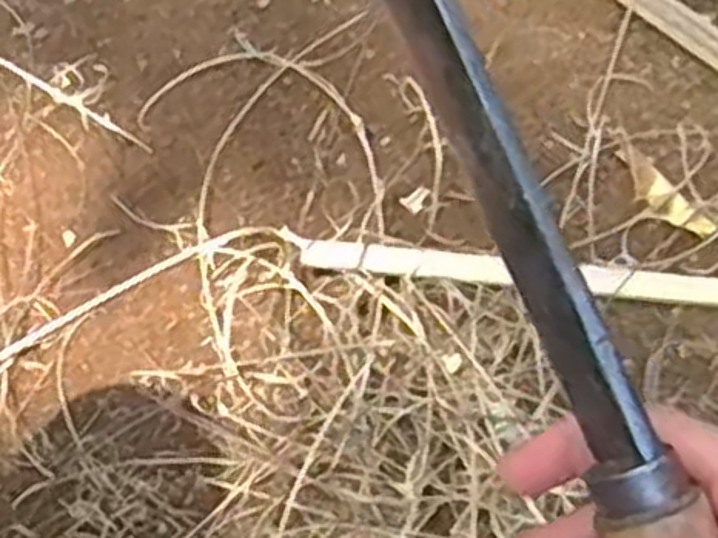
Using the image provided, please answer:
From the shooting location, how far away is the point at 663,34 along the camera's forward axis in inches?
36.38

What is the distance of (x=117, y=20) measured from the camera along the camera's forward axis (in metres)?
0.960

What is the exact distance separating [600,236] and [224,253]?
30.4cm

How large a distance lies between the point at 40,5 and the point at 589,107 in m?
0.496

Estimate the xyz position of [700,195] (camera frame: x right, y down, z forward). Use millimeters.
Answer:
(275, -59, 872)

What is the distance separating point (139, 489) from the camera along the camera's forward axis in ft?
2.513

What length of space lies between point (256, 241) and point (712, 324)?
366 mm

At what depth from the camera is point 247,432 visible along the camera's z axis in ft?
2.564

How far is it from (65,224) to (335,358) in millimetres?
253

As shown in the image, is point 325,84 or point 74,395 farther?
point 325,84

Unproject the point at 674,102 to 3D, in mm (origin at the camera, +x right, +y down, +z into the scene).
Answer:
(262, -138, 905)

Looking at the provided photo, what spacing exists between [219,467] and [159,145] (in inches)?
11.42

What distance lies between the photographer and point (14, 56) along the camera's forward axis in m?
0.940

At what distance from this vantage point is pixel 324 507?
0.753 metres

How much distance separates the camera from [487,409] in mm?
788

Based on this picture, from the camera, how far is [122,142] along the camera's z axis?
896mm

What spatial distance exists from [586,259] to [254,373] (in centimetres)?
28.2

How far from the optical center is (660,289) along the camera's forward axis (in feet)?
2.764

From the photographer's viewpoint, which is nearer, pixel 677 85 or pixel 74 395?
pixel 74 395

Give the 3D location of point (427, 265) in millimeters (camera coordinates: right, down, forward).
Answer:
(54, -2, 843)
